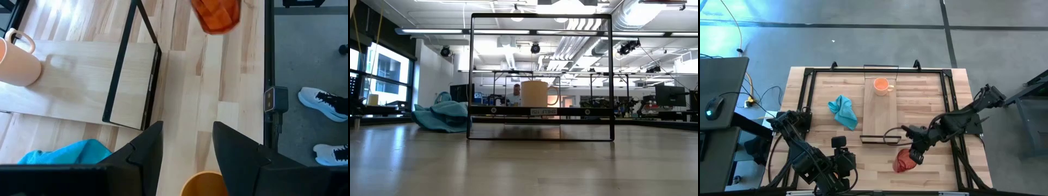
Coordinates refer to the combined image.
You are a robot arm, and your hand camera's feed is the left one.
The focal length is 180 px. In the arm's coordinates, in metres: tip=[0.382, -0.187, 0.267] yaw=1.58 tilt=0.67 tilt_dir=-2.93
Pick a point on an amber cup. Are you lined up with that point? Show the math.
Amber cup: at (205, 184)
Spot straight below the gripper: (202, 148)
Gap right in the image ≈ 0.003 m
Gap up in the image ≈ -0.068 m
Image right, in the arm's axes = (cos(yaw), sin(yaw)) = (cos(1.58), sin(1.58)) = (-0.009, 1.000)
Image up, in the arm's axes = (-sin(yaw), cos(yaw)) = (-1.000, -0.009)
Move = gap right * image right + gap up * image up = 0.003 * (-0.009, 1.000) + (-0.068) * (-1.000, -0.009) = (0.068, 0.004) m
Goal = tip + move = (0.382, -0.187) + (0.068, 0.004) = (0.450, -0.183) m
Distance to move = sqrt(0.068^2 + 0.004^2) = 0.068 m
Lined up (within 0.02 m)? 0.068 >= 0.02, so no
